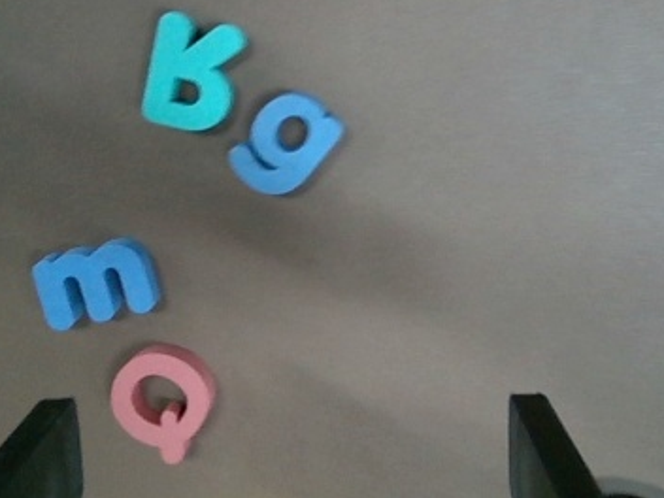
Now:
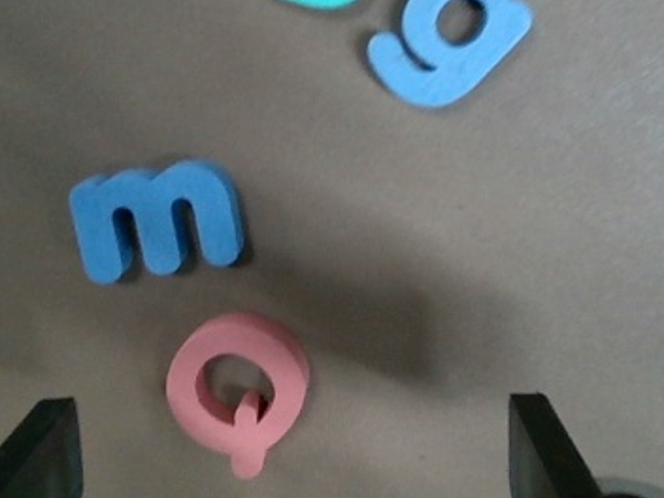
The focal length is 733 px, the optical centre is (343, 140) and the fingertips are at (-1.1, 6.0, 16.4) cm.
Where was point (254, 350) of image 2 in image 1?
[172, 371]
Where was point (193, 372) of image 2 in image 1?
[129, 389]
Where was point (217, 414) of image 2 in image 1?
[149, 418]
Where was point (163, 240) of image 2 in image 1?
[100, 297]
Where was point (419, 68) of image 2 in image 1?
[266, 168]
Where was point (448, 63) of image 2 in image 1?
[285, 163]
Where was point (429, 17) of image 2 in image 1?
[269, 133]
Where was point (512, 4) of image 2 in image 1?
[326, 121]
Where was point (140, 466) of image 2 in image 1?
[98, 460]
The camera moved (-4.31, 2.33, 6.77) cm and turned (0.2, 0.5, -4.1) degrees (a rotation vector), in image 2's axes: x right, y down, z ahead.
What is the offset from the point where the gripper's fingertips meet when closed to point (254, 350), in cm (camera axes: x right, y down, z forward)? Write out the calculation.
Same point in image 1: (172, 371)
Lens distortion: small
With the camera's turn undone = (172, 371) rotated by (-0.2, -0.5, 4.1) degrees = (149, 361)
Parallax in x = 149 - 254 = -105 px
Pixels from centre = 149 - 343 = -194 px
Depth = (focal length · move right - pixels from centre · move ahead) / parallax = (733 · (-4.31) - (-194) · 6.77) / (-105) = (-3159.23 - (-1313.38)) / (-105) = -1845.85 / (-105) = 17.6 cm
Right of the camera = (x - centre x) · depth / focal length = (254 - 343) · 17.6 / 733 = -2.1 cm
Down from the camera = (y - centre y) · depth / focal length = (350 - 140) · 17.6 / 733 = 5.0 cm
From the fingertips = (right, down, depth) - fingertips = (-2.1, 5.0, 17.6) - (-1.1, 6.0, 16.4) = (-1.0, -1.0, 1.2) cm
Is that point where the fingertips would close? maybe
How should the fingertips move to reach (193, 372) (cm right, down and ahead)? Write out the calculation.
Same point in image 1: (129, 389)
Lens distortion: small
With the camera's turn undone = (129, 389) rotated by (-0.2, -0.5, 4.1) degrees = (104, 376)
Parallax in x = 104 - 193 = -89 px
Pixels from centre = 104 - 343 = -239 px
Depth = (focal length · move right - pixels from centre · move ahead) / parallax = (733 · (-4.31) - (-239) · 6.77) / (-89) = (-3159.23 - (-1618.03)) / (-89) = -1541.2 / (-89) = 17.3 cm
Right of the camera = (x - centre x) · depth / focal length = (193 - 343) · 17.3 / 733 = -3.5 cm
Down from the camera = (y - centre y) · depth / focal length = (372 - 140) · 17.3 / 733 = 5.5 cm
From the fingertips = (right, down, depth) - fingertips = (-3.5, 5.5, 17.3) - (-1.1, 6.0, 16.4) = (-2.4, -0.5, 0.9) cm
Is that point where the fingertips would close? maybe
